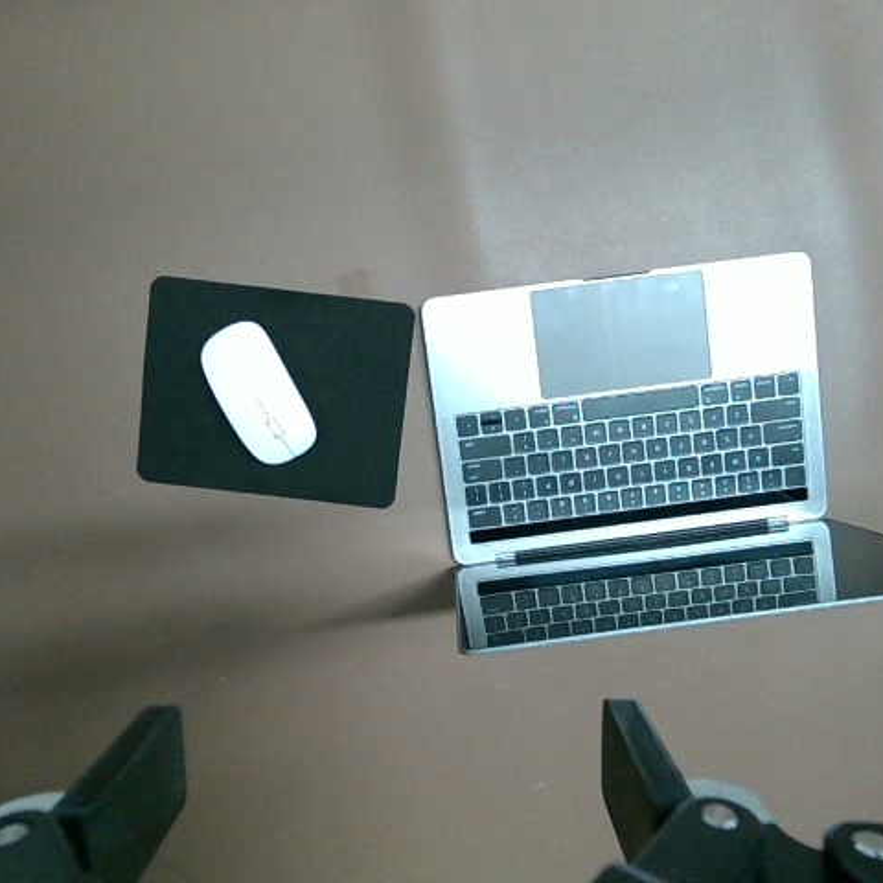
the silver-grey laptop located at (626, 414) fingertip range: 0.43m
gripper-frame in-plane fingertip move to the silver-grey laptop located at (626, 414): right by 0.15m, up by 0.05m
